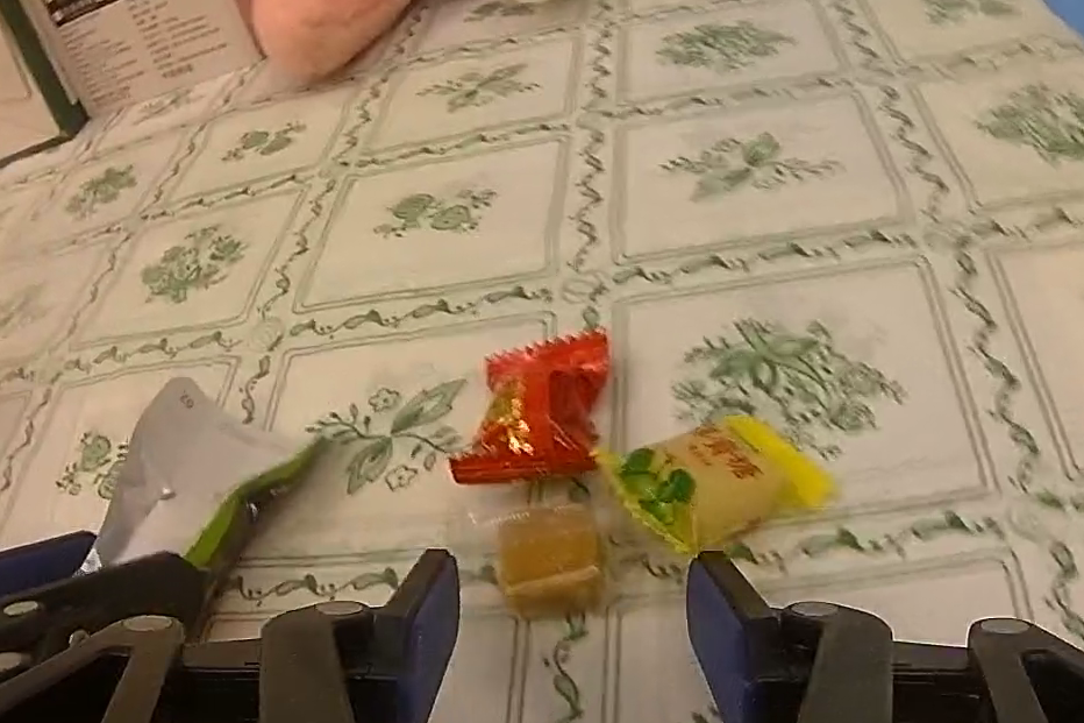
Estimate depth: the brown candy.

0.173m.

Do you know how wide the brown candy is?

0.023m.

